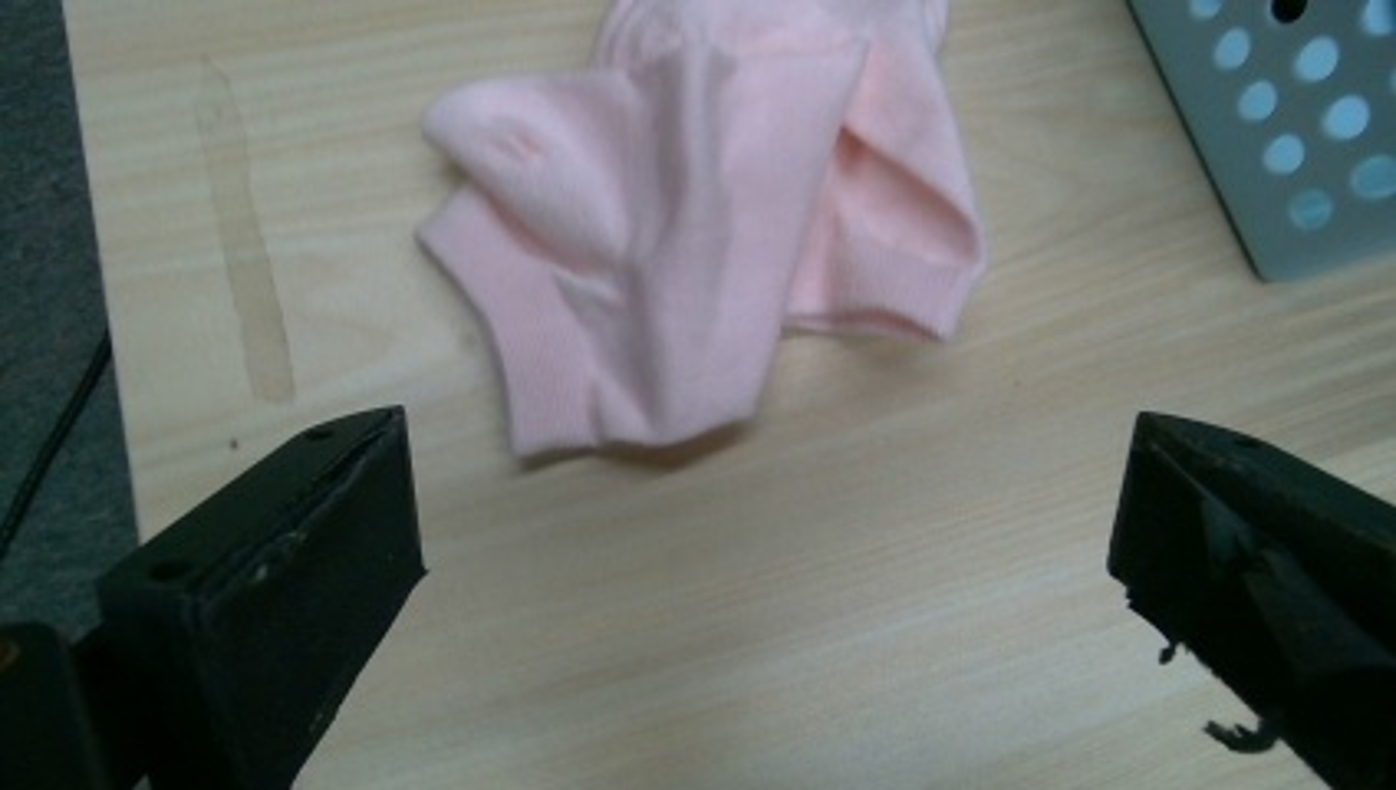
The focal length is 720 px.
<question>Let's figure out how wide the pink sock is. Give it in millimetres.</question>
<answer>93</answer>
